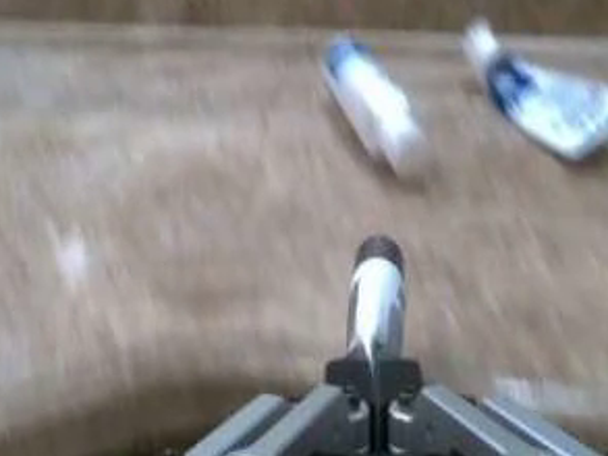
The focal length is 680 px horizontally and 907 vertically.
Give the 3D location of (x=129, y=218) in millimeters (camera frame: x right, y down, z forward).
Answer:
(-112, -5, 439)

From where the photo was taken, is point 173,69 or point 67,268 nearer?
point 67,268

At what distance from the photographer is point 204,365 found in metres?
0.33

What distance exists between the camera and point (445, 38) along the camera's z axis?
63.3cm

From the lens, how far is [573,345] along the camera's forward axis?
31.8cm

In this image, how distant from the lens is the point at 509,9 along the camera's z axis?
610 millimetres

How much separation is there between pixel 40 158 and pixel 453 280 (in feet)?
1.06

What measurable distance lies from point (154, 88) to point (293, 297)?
29.4 centimetres

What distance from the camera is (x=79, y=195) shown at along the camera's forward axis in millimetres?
466

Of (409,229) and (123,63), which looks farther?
(123,63)

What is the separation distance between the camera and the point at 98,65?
2.142 ft

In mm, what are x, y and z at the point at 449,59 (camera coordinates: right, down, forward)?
(130, -114, 598)

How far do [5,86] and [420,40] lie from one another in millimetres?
389

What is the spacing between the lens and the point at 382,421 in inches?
7.23

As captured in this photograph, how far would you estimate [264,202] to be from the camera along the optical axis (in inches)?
17.35

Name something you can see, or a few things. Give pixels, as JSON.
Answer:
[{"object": "small white tube", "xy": [372, 297]}]

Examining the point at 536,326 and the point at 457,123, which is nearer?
the point at 536,326
